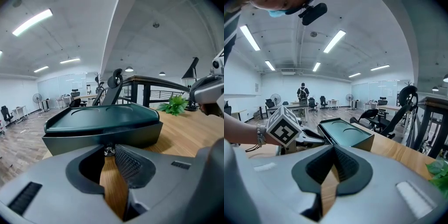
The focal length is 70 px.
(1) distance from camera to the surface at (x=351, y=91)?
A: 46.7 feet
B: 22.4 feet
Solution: B
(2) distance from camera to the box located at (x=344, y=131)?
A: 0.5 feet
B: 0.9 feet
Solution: B
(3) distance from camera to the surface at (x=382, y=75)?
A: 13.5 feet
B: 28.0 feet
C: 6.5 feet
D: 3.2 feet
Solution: A
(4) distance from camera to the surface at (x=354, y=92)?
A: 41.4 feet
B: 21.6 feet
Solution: B
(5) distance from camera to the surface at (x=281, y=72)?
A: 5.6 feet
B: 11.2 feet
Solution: B
